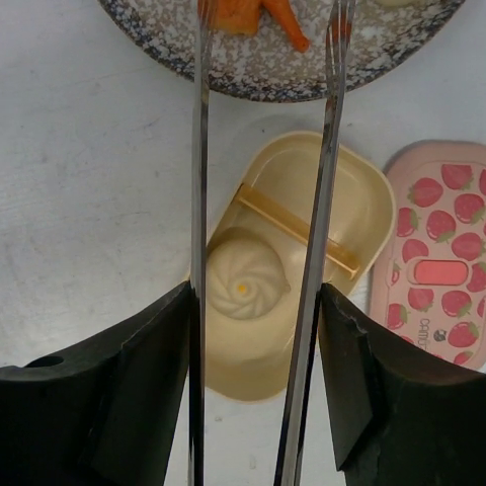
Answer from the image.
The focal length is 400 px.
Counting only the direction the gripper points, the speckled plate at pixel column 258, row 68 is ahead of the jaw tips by 6.9 in.
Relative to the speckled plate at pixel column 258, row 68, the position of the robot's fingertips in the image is lower.
